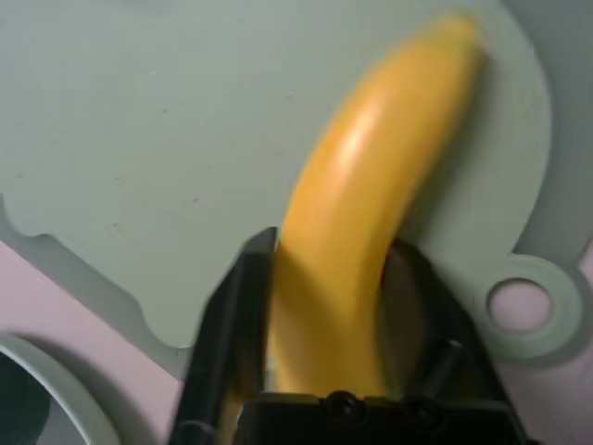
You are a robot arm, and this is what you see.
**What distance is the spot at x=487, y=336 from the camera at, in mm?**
Maybe 116 mm.

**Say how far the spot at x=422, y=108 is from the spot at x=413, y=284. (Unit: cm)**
My estimate is 4.9 cm.

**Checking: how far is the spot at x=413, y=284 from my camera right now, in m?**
0.095 m from the camera.

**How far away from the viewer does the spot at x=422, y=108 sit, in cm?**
Looks like 10.3 cm.

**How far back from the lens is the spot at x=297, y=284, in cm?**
11.0 cm.

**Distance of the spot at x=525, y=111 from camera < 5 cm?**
no

